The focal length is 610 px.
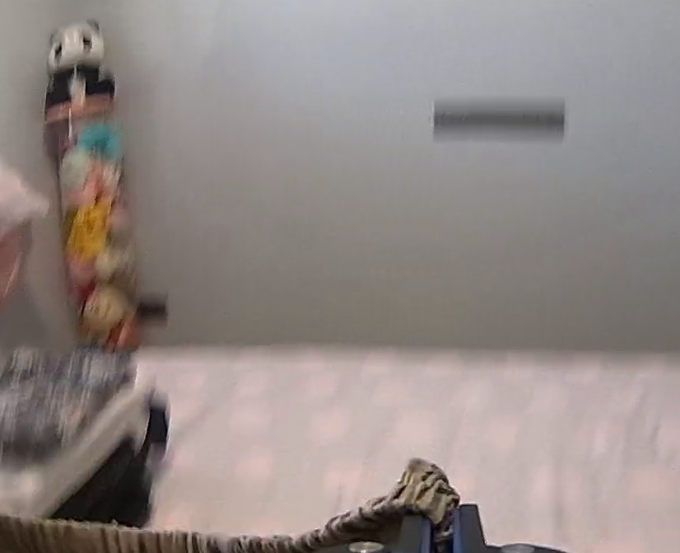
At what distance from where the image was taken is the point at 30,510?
59.9 centimetres

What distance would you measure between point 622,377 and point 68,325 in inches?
76.60

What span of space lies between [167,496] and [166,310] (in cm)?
159.7

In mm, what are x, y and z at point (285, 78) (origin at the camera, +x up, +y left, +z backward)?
(683, 203, -2063)

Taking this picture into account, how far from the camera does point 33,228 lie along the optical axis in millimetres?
2031

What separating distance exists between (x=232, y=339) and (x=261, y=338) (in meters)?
0.122

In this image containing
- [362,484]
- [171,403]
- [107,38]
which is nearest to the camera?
[362,484]

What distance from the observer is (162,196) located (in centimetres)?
226.0

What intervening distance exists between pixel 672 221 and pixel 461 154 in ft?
2.339

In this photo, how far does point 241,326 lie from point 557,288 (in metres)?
1.135

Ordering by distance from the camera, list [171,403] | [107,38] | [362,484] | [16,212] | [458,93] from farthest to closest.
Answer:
[107,38], [458,93], [16,212], [171,403], [362,484]

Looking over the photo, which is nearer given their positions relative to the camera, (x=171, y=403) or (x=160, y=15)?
(x=171, y=403)

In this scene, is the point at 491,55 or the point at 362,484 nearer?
the point at 362,484

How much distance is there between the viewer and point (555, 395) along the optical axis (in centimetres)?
107.5

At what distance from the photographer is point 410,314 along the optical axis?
207.4 cm

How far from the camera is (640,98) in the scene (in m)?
1.735

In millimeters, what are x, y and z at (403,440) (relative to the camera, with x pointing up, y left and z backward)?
(-260, -99, -958)

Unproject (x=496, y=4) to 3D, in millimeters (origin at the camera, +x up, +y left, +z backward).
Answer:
(898, -467, -1829)

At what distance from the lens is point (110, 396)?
2.576 ft

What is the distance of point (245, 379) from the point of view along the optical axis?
1.266 metres

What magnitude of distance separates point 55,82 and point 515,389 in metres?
1.954

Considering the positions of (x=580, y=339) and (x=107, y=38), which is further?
(x=107, y=38)

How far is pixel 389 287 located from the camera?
2.082m
